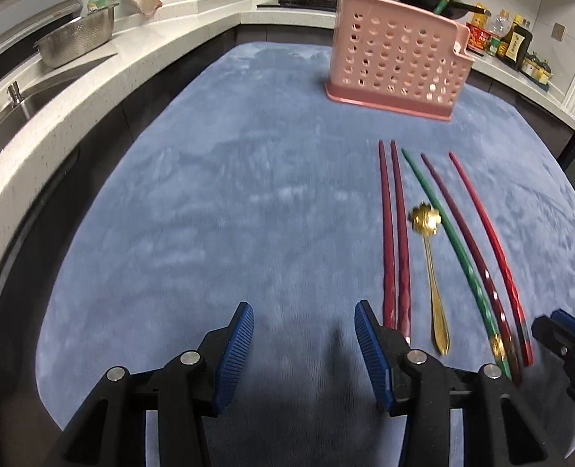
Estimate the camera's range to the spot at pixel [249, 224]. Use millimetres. 191 mm
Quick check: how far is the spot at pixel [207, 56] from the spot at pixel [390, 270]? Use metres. 0.576 m
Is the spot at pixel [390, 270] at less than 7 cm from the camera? Nope
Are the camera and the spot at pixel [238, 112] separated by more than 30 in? Nope
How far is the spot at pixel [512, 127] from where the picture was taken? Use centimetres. 34.3 cm
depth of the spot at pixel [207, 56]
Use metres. 0.476 m
